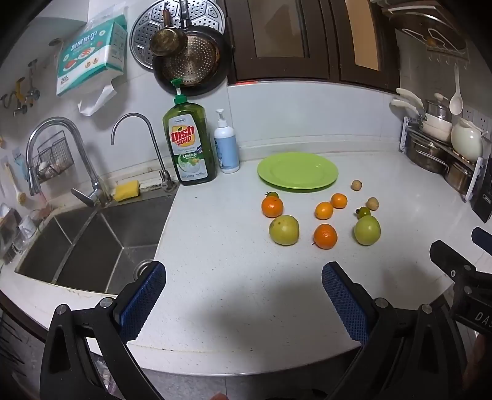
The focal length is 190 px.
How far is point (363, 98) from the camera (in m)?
0.496
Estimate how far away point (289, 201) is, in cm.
40.6
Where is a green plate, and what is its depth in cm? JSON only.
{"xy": [303, 171], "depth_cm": 49.8}
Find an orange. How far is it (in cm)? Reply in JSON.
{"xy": [323, 210], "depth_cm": 33.2}
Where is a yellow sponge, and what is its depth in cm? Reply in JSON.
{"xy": [125, 190], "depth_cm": 54.0}
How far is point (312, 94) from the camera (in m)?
0.497
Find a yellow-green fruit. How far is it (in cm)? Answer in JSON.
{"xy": [284, 228], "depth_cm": 28.7}
